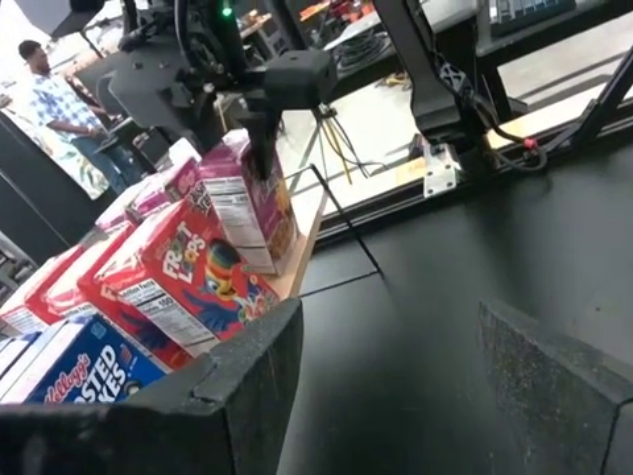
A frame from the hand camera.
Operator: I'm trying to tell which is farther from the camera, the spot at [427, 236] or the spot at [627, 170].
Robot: The spot at [427, 236]
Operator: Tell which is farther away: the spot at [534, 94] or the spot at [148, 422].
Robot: The spot at [534, 94]
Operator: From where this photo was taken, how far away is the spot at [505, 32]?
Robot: 832 mm
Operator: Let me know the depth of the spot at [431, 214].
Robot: 611 mm
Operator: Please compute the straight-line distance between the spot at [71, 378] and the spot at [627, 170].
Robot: 561 mm
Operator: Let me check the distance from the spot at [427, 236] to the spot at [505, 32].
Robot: 538 mm
